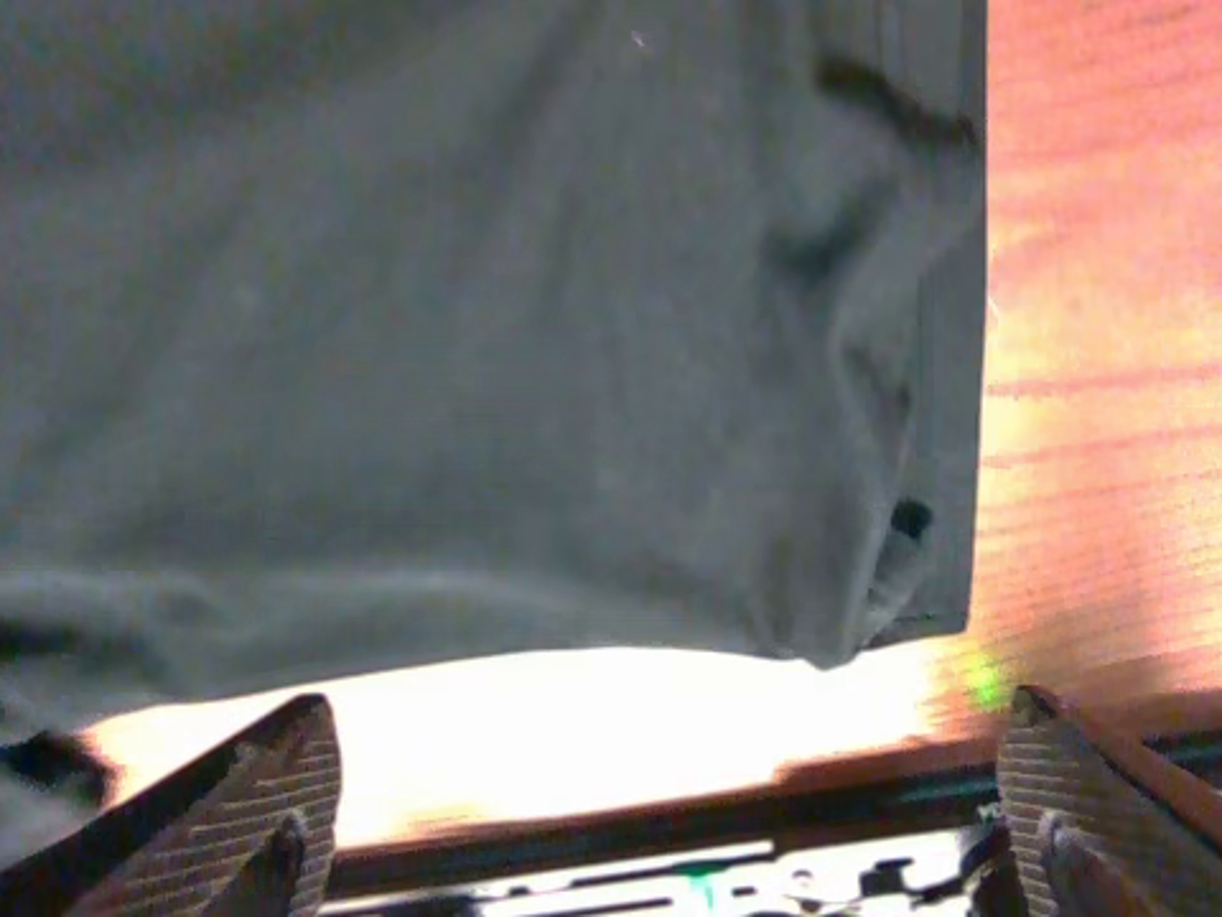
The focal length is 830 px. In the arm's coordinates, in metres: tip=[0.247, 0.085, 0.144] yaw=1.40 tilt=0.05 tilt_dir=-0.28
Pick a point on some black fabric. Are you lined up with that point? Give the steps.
Black fabric: pixel (393, 304)
Spot straight below the gripper: (671, 323)
Gap right in the image ≈ -0.078 m
Gap up in the image ≈ 0.006 m
Image right, in the arm's axes = (cos(yaw), sin(yaw)) = (cos(1.40), sin(1.40)) = (0.170, 0.985)
Image up, in the arm's axes = (-sin(yaw), cos(yaw)) = (-0.985, 0.170)
Move = gap right × image right + gap up × image up = -0.078 × (0.170, 0.985) + 0.006 × (-0.985, 0.170) = (-0.019, -0.076) m
New position = tip + move = (0.247, 0.085) + (-0.019, -0.076) = (0.228, 0.009) m
Distance to move = √((-0.019)² + (-0.076)²) = 0.078 m
Lined up (within 0.02 m)? 0.078 ≥ 0.02, so no
